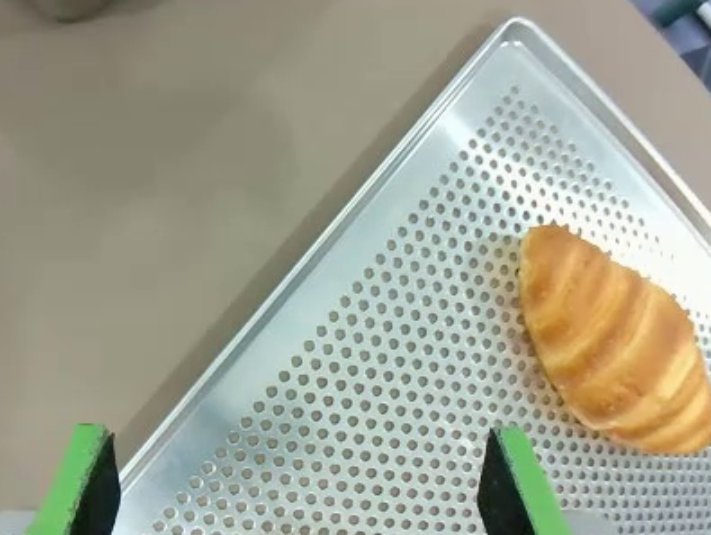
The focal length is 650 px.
**The perforated tray seen at <447, 308> — depth?**
288 millimeters

**Between the spot at <99, 296> and the spot at <656, 35>, how far is it?**
340 millimeters

**what is distance of the spot at <99, 296> to the camera**
248 millimeters

**Which is nearer to us in this shot, the spot at <486, 355> or the spot at <672, 71>?**
The spot at <486, 355>

**Tell me how far into the scene the spot at <656, 35> sits, measured from the camera.**
350 millimeters

